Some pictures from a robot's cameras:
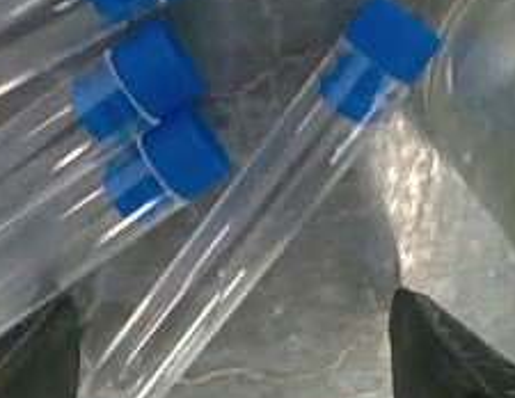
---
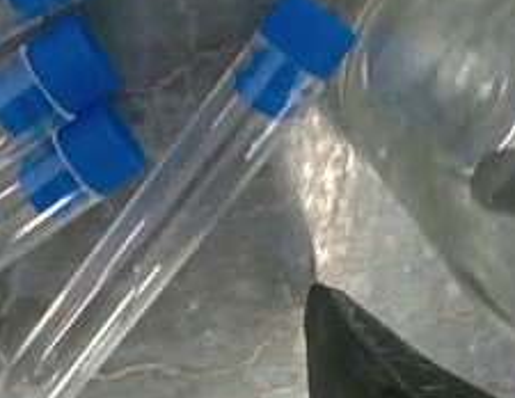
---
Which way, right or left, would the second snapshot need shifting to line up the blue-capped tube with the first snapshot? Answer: right
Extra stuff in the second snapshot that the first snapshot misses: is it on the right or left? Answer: right
